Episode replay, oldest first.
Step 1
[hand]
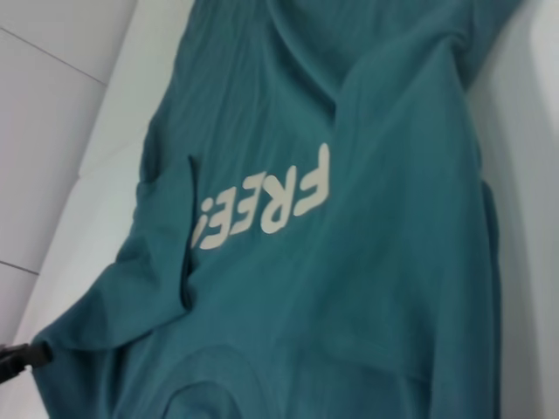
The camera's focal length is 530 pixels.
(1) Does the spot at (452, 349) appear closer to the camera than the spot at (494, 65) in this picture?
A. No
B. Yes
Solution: B
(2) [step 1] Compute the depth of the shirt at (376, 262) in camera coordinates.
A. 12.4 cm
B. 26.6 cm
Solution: B
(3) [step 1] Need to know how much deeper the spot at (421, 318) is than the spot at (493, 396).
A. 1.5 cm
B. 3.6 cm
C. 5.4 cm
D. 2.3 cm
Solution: B
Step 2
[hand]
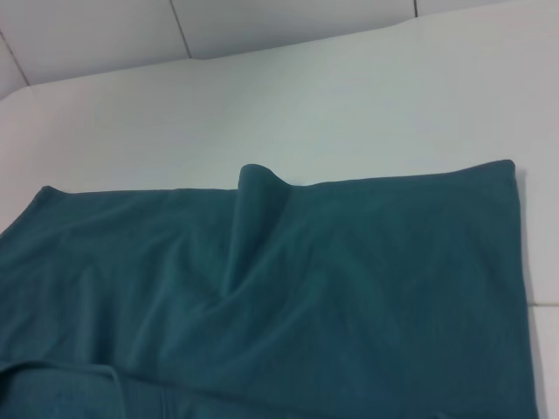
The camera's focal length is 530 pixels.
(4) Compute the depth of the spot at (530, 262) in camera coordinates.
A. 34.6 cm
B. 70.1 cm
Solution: A
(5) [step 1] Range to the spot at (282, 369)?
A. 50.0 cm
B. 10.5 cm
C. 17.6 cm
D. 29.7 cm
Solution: D
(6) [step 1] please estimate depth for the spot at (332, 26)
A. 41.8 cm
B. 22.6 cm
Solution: A
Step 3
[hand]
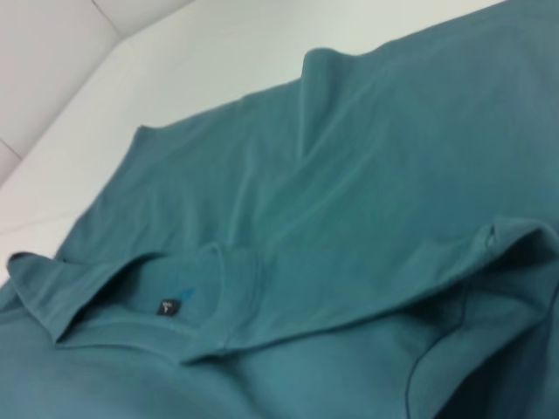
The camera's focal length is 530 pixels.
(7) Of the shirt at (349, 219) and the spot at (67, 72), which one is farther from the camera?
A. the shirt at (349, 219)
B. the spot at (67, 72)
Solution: B
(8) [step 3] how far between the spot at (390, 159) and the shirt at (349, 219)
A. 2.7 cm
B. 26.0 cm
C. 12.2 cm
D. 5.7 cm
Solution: D
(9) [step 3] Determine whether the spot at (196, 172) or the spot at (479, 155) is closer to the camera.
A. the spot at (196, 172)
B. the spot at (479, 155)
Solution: B
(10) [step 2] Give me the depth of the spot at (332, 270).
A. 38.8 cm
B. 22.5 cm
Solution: A
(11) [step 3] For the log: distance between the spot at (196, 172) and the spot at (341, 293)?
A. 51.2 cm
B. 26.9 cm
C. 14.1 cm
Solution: B
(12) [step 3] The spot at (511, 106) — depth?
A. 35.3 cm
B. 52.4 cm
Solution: A
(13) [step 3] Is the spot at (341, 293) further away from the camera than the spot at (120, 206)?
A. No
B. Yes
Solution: A
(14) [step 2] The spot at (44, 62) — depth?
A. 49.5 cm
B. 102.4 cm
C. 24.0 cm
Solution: B
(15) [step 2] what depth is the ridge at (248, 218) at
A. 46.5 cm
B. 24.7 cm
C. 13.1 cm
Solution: A
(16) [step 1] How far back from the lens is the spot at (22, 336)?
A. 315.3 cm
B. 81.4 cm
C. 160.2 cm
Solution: B
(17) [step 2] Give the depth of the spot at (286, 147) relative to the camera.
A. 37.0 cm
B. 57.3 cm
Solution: B
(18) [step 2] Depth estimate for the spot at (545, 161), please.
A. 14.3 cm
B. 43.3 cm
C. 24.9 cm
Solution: B
